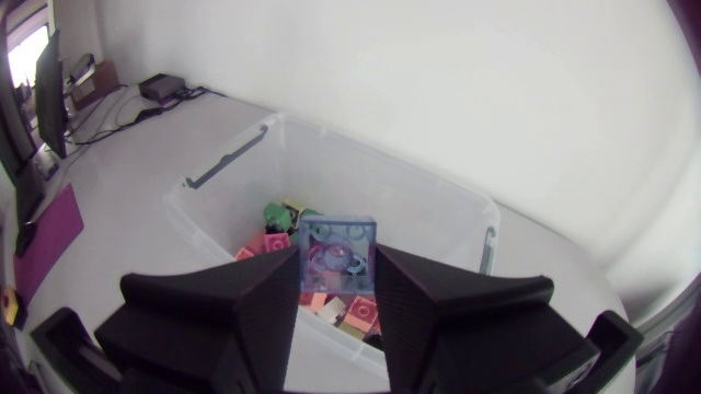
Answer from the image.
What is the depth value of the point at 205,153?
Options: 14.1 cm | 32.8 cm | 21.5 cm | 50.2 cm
50.2 cm

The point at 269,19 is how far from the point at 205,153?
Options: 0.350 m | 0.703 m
0.350 m

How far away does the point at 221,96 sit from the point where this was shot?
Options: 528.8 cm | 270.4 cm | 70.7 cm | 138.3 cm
70.7 cm

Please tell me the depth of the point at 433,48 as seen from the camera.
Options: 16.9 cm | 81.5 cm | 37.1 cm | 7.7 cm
37.1 cm

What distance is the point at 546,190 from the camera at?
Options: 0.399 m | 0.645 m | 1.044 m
0.399 m

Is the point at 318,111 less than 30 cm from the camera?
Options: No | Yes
No

